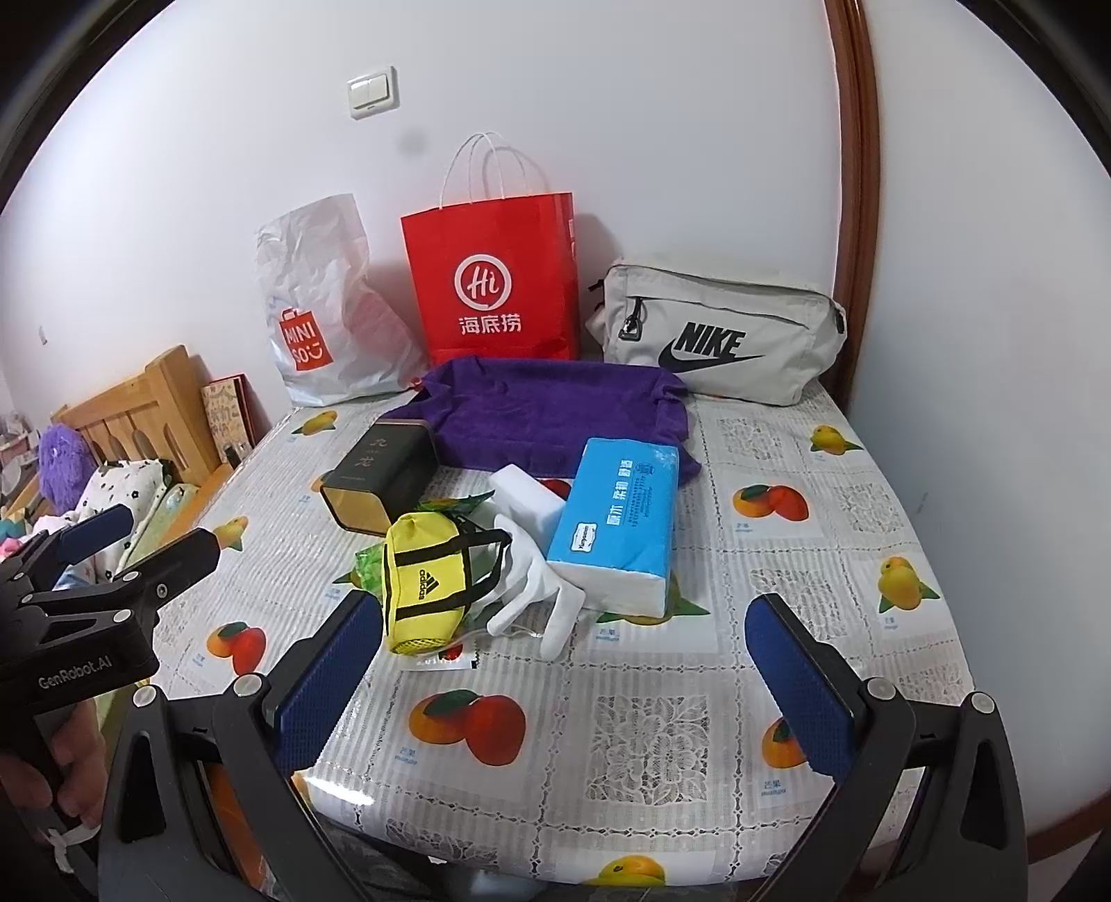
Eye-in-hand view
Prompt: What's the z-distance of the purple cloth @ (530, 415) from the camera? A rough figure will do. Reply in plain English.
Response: About 55 cm from the camera.

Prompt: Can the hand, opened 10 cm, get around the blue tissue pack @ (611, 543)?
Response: Yes

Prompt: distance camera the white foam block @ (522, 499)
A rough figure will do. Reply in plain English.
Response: 36 cm, roughly.

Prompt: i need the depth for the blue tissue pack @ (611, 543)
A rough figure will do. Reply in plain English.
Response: Depth: 31 cm.

